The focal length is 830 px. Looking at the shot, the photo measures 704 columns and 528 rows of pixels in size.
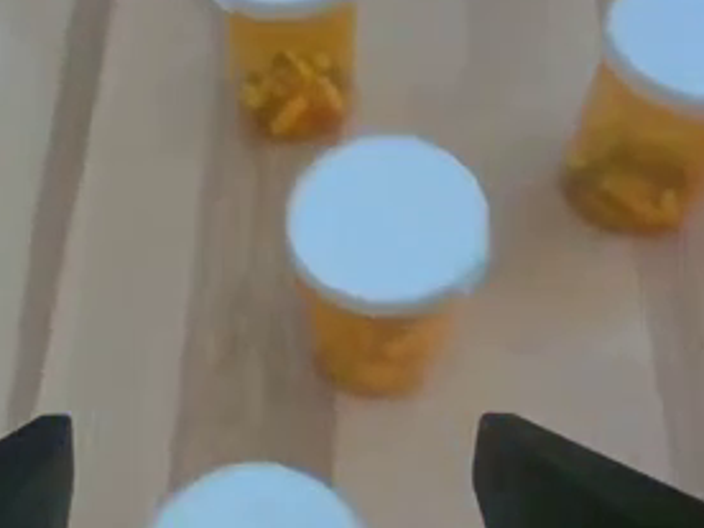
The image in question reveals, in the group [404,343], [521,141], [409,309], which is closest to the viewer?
[409,309]

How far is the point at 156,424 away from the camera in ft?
0.769

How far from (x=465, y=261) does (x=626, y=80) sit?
68 millimetres

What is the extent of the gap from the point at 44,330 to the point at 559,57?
0.646ft

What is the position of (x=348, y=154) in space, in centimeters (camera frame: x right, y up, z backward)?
(-0.2, 2.6, -20.2)

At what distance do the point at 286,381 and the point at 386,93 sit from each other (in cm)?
11.2

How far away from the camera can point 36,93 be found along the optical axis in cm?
29.9

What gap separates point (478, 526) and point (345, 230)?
0.294 feet

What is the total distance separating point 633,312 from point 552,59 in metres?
0.097

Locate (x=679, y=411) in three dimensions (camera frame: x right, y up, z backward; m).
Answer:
(0.086, -0.040, -0.240)

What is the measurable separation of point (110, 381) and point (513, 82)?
168 millimetres

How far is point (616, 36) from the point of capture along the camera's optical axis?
21.9cm

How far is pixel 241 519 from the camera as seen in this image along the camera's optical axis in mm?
157

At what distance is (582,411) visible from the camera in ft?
0.786

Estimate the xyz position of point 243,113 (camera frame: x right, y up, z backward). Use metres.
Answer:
(-0.039, 0.053, -0.293)

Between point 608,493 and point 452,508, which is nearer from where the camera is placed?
point 608,493

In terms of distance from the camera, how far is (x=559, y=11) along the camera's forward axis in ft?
1.033

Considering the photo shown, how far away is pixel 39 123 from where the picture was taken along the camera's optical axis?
0.291m

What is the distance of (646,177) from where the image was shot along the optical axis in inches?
9.73

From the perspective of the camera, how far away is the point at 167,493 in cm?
22.4

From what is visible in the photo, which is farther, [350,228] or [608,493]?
[350,228]

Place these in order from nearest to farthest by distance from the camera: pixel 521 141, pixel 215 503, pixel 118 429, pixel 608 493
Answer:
1. pixel 608 493
2. pixel 215 503
3. pixel 118 429
4. pixel 521 141

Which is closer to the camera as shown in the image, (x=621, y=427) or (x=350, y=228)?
(x=350, y=228)
